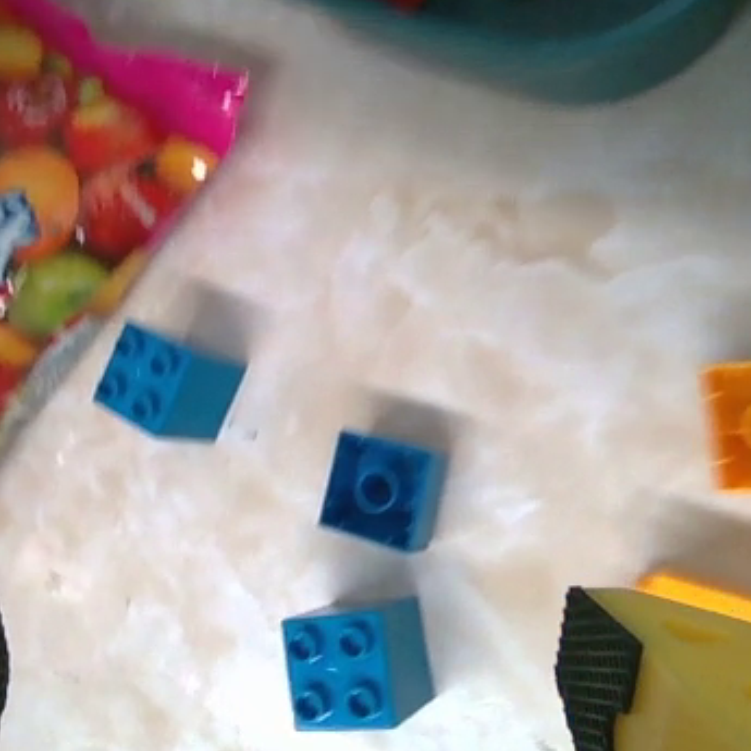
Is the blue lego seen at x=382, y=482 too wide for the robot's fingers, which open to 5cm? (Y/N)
N

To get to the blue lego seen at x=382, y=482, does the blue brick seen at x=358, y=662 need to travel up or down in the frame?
up

